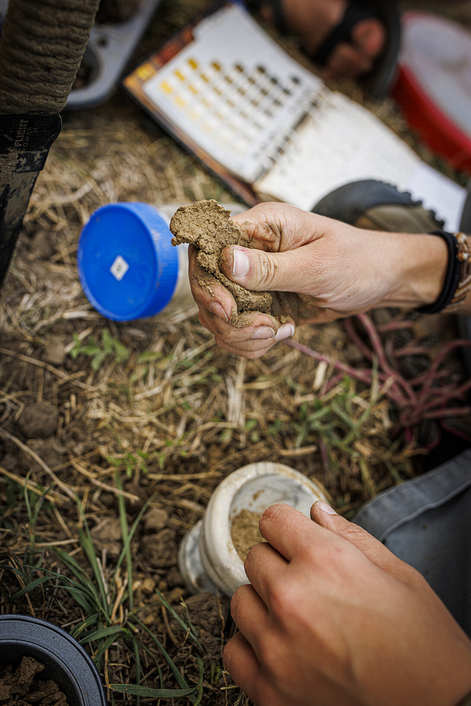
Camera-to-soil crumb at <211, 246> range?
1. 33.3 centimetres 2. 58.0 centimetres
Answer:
1. 33.3 centimetres
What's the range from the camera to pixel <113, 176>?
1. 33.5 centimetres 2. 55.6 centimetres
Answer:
2. 55.6 centimetres
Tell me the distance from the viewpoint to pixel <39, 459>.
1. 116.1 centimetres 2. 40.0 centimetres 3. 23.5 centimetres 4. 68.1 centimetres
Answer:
2. 40.0 centimetres
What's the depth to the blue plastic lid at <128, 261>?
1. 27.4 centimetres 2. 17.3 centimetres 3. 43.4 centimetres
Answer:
3. 43.4 centimetres
